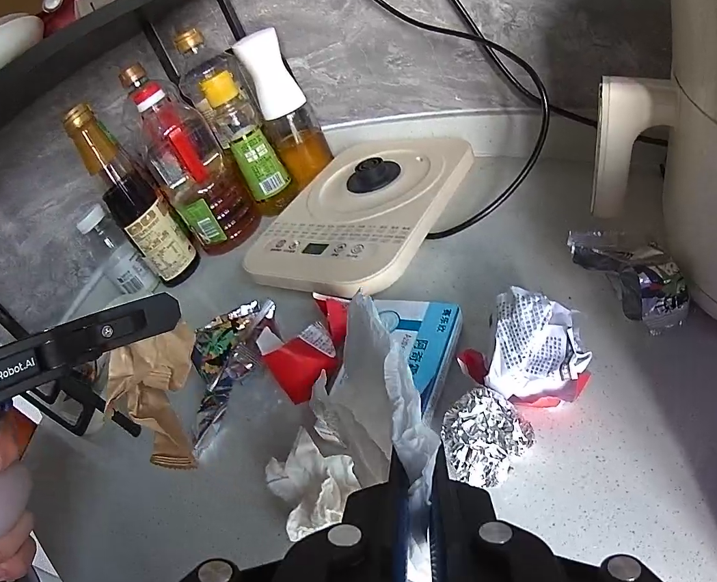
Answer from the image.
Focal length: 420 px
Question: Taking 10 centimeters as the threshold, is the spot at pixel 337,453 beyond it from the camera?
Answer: yes

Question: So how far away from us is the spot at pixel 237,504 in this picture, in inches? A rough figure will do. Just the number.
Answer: 10

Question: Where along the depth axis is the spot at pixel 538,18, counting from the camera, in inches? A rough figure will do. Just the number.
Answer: 12

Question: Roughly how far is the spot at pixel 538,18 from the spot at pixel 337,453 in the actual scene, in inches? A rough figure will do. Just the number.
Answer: 16

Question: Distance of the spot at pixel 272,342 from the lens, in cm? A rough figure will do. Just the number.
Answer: 28

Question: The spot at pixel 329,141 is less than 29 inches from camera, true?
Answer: yes

